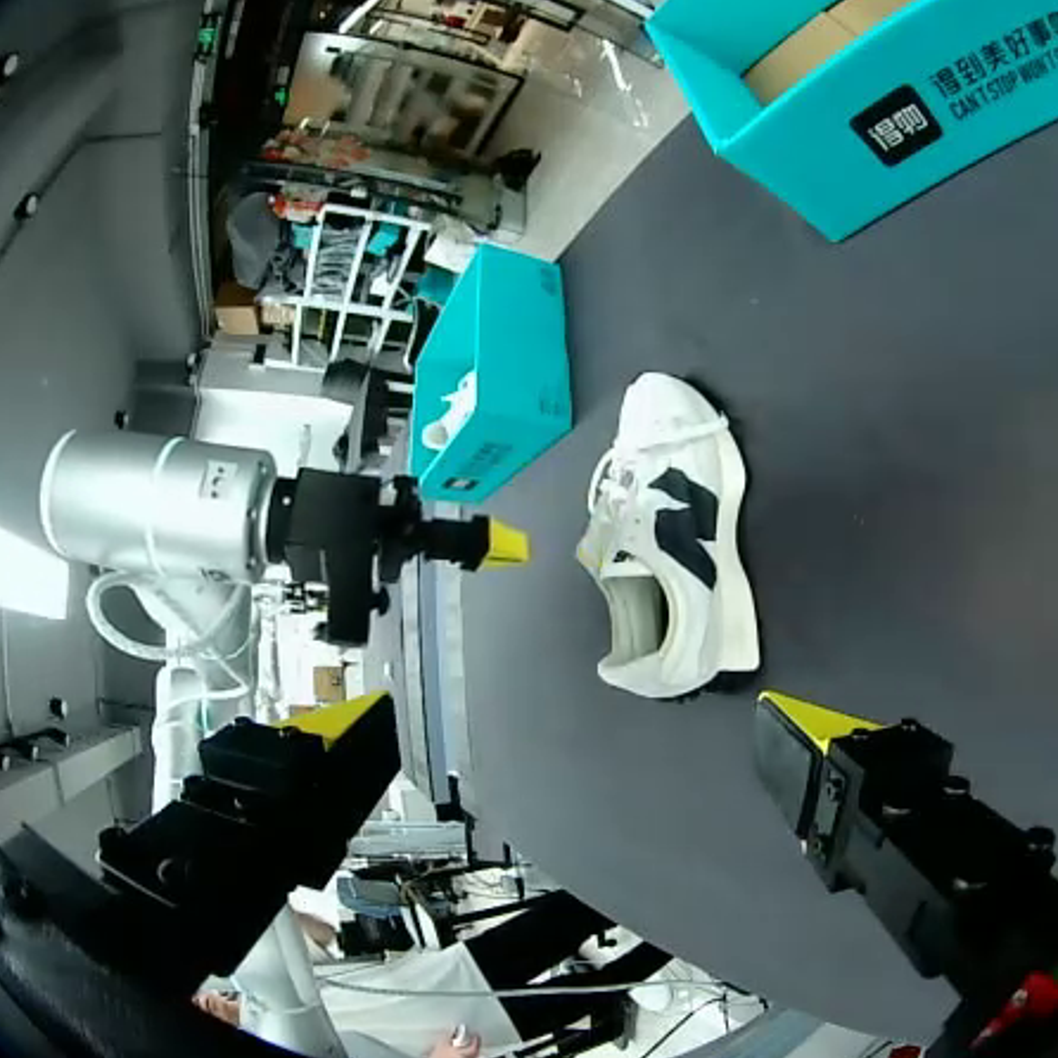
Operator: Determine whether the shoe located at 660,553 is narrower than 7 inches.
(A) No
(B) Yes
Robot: B
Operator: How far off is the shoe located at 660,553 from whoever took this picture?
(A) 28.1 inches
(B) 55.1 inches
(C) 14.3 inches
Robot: C
